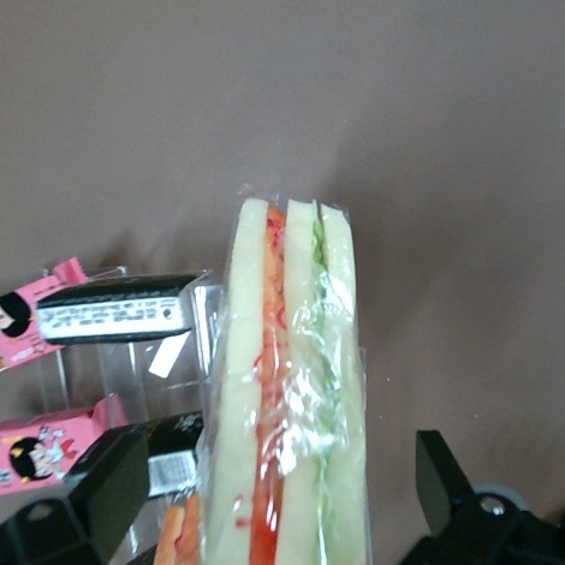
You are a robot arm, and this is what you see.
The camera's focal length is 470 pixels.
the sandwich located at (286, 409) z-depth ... 6.0 in.
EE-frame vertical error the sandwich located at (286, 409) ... Up by 0.4 in.
